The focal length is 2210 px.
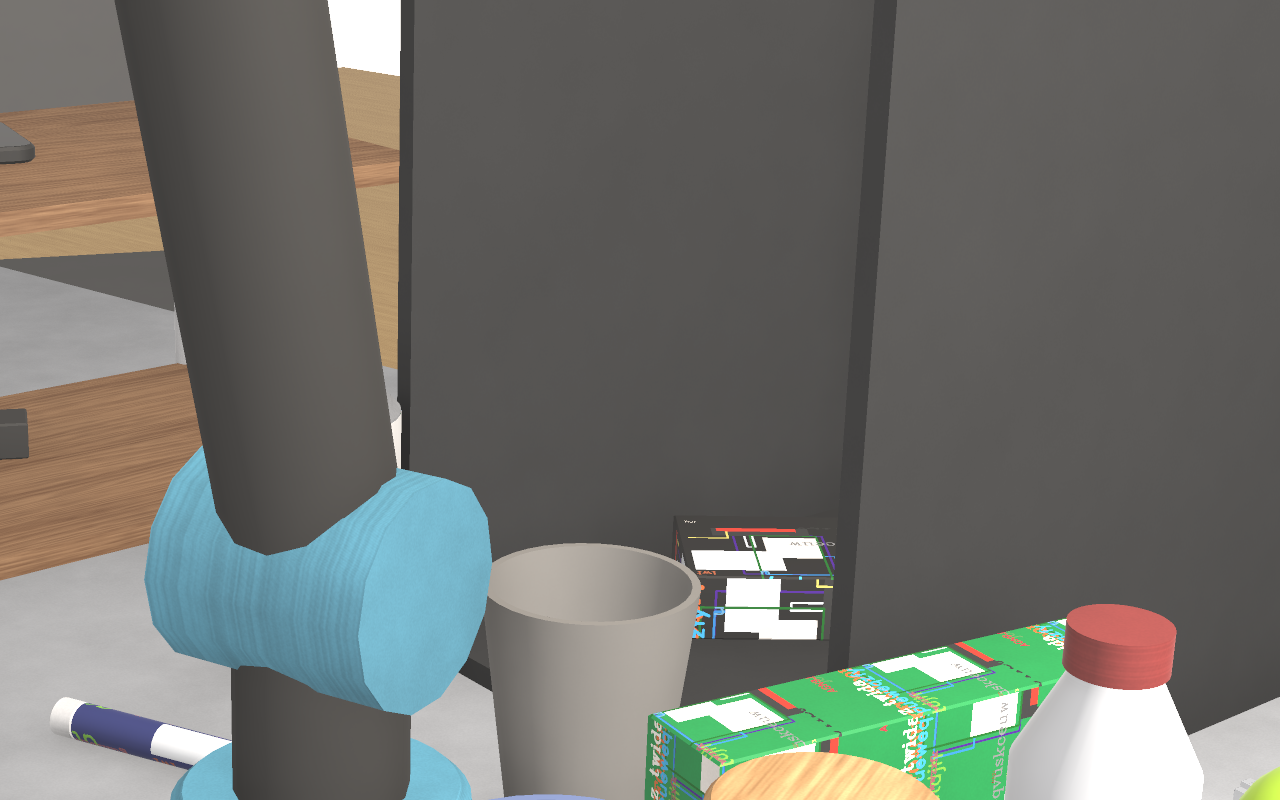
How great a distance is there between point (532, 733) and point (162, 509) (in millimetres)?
146

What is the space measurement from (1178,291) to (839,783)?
11.12 inches

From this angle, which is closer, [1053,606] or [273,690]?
[273,690]

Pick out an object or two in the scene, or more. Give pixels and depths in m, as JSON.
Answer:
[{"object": "marker", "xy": [131, 733], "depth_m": 0.812}]

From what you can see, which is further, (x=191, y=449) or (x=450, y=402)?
(x=191, y=449)

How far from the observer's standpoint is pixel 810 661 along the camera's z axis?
90.5 cm

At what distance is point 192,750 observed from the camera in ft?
2.629

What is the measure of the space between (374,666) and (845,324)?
0.444 meters

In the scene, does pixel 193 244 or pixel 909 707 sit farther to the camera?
pixel 909 707

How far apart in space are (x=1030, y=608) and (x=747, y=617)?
167 mm

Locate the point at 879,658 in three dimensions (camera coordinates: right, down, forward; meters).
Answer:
(0.080, 0.086, 0.734)

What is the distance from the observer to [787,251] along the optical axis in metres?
1.019

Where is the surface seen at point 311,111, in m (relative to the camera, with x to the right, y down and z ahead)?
(-0.091, -0.080, 0.611)

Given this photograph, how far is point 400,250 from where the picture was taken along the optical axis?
0.885m

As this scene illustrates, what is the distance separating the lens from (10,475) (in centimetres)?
107.9

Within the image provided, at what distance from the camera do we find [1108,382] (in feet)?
2.557

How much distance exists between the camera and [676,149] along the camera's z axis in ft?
3.142

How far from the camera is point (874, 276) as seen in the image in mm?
687
